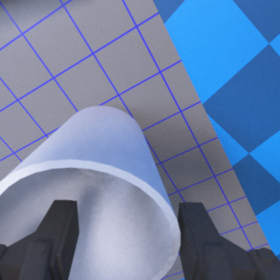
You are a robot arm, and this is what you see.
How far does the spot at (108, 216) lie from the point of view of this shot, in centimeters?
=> Approx. 15.0 cm.
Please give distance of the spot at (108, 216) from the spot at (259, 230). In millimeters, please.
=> Approx. 121 mm.
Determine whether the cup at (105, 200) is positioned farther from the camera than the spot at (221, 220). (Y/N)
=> N.
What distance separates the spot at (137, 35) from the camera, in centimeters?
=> Approx. 13.7 cm.
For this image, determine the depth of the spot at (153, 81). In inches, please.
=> Approx. 5.8 in.
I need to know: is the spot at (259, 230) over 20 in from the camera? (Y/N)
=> N.
